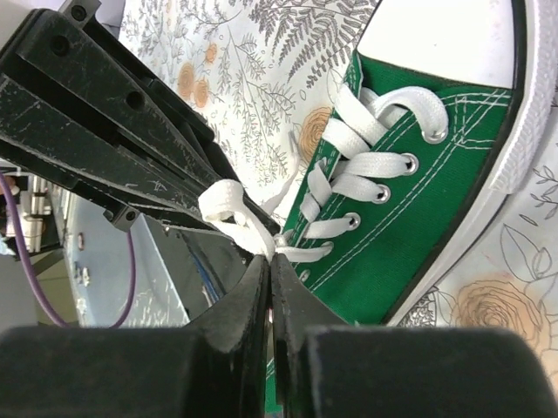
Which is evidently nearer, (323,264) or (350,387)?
(350,387)

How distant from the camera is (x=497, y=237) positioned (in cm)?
17.0

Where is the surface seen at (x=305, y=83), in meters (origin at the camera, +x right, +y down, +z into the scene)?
(0.018, -0.087, 0.263)

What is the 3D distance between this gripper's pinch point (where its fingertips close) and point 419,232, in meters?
0.068

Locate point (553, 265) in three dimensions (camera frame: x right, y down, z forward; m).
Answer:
(0.112, 0.023, 0.154)

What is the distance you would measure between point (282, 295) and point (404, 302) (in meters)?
0.105

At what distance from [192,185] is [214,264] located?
212 mm

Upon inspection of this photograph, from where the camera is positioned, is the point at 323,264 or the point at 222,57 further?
the point at 222,57

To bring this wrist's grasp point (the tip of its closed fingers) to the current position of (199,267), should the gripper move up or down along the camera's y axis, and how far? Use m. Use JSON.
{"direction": "down", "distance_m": 0.039}

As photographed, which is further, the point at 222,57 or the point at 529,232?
the point at 222,57

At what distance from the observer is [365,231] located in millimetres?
175

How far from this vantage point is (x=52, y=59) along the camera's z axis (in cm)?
13.8

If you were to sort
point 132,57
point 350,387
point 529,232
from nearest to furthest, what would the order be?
point 350,387
point 529,232
point 132,57

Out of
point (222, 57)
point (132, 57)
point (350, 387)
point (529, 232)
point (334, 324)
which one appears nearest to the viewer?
point (350, 387)

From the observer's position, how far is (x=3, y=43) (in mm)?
139

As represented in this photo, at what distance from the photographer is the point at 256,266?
124mm

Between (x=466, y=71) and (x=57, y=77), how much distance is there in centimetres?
15.3

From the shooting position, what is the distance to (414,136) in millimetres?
154

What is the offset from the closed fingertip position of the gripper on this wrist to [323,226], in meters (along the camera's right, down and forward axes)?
(0.023, -0.012, 0.017)

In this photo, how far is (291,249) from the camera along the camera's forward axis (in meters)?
0.162

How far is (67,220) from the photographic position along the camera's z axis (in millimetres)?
900

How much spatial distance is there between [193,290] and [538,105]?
0.334 meters

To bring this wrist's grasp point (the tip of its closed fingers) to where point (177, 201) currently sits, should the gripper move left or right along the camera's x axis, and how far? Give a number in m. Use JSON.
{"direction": "left", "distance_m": 0.040}

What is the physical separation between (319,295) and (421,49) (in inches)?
4.71

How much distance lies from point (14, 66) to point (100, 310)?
62.6 centimetres

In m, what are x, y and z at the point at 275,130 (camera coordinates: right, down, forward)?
(-0.003, -0.060, 0.289)

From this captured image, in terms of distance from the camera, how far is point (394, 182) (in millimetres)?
163
